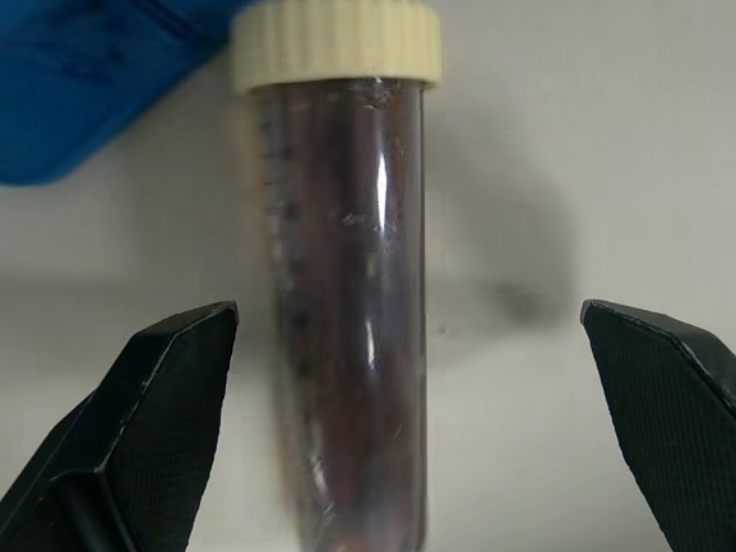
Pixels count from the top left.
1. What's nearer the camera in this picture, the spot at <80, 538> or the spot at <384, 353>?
The spot at <80, 538>.
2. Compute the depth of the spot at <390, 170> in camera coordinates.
About 83 mm.
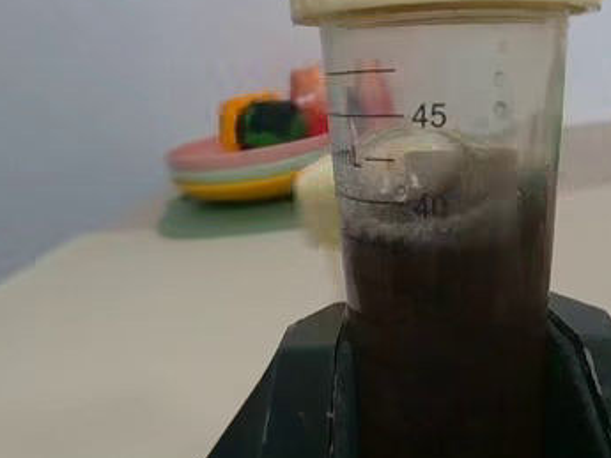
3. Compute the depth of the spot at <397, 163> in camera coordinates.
About 73 mm.
